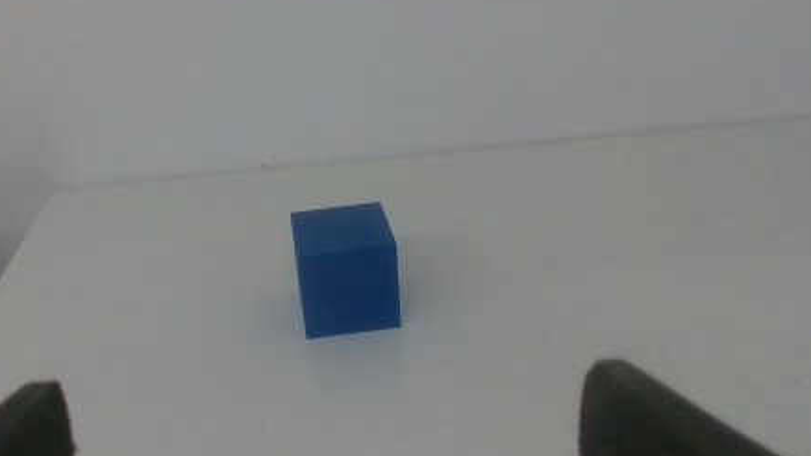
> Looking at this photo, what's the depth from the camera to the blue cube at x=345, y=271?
41.9 cm
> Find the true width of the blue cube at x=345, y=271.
4.9 cm
